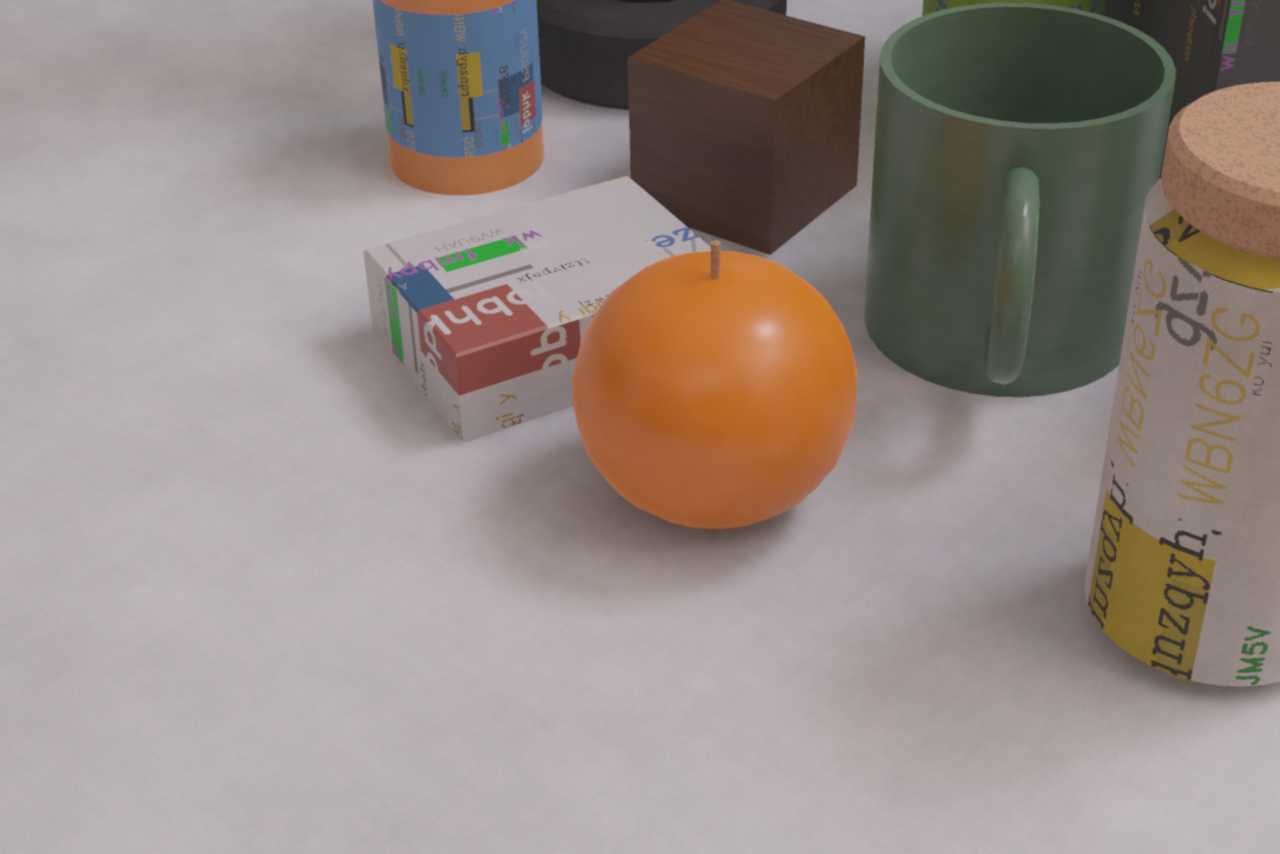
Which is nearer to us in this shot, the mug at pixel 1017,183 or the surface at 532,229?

The mug at pixel 1017,183, it seems.

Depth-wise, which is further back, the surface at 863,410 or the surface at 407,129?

Probably the surface at 407,129.

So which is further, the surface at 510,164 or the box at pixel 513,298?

It would be the surface at 510,164.

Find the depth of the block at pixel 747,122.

0.598 meters or so.

